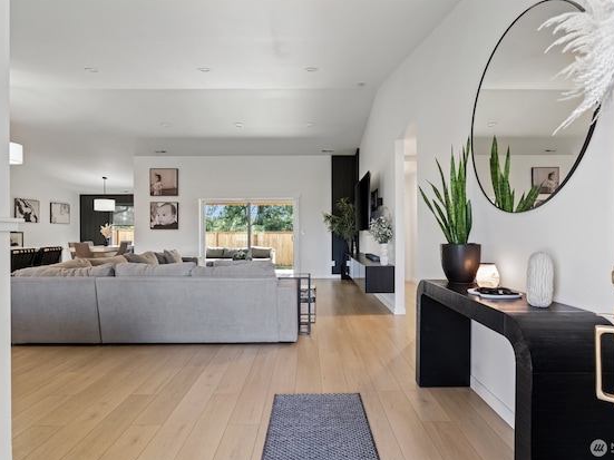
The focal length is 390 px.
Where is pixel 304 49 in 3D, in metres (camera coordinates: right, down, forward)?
(-0.02, -1.88, 4.05)

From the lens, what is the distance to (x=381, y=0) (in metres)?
3.11

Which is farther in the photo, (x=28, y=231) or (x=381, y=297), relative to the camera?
(x=28, y=231)

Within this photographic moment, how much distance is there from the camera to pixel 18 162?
16.4 ft

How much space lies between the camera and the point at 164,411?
2.41m

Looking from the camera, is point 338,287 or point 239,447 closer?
point 239,447

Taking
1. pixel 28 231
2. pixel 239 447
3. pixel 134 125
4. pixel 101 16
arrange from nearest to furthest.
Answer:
1. pixel 239 447
2. pixel 101 16
3. pixel 134 125
4. pixel 28 231

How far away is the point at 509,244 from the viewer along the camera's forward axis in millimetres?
2283

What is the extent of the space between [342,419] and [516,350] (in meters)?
1.22

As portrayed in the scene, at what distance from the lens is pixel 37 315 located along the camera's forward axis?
12.4 ft

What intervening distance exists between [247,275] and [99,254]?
22.6ft

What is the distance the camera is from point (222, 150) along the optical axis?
869 centimetres

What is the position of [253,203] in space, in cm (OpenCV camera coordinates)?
(-124, -62, 909)

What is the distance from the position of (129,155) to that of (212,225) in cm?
250

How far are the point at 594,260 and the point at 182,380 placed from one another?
8.81 ft

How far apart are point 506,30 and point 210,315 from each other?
324 centimetres

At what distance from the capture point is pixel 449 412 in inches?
92.1

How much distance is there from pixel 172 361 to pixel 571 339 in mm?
2965

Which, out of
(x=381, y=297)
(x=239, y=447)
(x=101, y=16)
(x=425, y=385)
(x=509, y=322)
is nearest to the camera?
(x=509, y=322)

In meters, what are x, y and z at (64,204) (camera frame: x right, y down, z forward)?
(-7.60, -0.80, 12.33)

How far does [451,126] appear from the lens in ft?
9.93

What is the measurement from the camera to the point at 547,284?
1.70 m
